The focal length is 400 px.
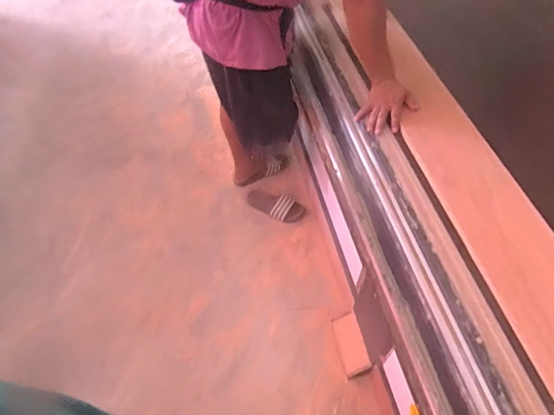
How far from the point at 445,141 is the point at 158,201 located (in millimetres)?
1215

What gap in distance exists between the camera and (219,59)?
3.798 ft

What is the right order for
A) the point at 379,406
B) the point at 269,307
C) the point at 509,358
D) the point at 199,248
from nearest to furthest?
the point at 509,358 → the point at 379,406 → the point at 269,307 → the point at 199,248

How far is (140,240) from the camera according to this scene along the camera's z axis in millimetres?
1662

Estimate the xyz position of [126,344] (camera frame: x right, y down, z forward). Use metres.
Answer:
(-0.548, 0.496, 1.459)

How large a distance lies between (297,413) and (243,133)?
38.71 inches

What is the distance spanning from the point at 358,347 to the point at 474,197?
704mm

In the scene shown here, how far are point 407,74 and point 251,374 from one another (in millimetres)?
1094

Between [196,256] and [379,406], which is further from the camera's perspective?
[196,256]

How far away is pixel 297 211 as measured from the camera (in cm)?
171.5

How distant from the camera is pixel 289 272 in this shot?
159.6 cm

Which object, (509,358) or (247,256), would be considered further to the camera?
(247,256)

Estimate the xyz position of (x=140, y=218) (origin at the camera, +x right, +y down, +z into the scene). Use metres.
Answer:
(-0.584, 0.046, 1.712)

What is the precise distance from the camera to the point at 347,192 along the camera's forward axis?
1106mm

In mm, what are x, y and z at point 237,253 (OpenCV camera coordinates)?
(-164, 189, 1660)

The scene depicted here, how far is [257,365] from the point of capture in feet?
4.62

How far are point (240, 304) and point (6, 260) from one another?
0.94 metres

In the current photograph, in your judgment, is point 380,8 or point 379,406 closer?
point 380,8

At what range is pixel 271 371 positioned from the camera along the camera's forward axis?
4.579 ft

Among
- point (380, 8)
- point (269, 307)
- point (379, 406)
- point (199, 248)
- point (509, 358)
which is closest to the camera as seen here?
point (509, 358)

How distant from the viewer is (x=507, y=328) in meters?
0.77

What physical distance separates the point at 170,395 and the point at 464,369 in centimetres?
100.4

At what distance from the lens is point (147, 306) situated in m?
1.52
